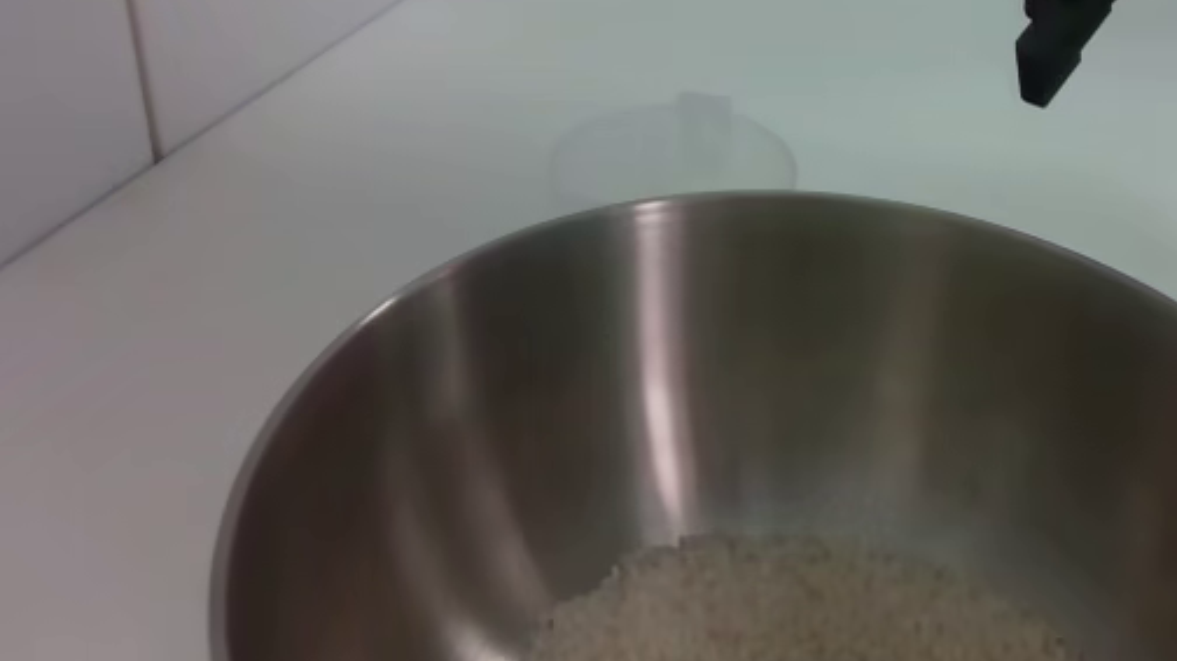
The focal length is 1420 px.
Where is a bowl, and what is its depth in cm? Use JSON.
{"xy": [771, 388], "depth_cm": 38.1}
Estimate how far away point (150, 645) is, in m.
0.347
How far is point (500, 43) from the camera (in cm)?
64.3
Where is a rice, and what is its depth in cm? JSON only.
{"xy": [818, 629], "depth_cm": 35.5}
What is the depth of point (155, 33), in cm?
52.0
